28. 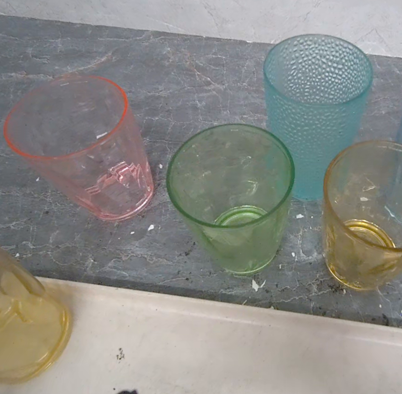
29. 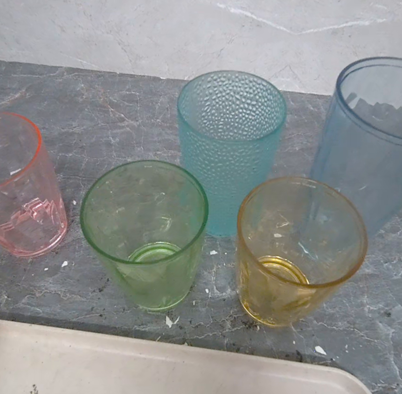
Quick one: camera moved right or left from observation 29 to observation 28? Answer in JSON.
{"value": "left"}

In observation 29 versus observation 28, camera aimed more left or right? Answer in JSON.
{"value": "right"}

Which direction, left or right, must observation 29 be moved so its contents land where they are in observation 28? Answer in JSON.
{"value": "right"}

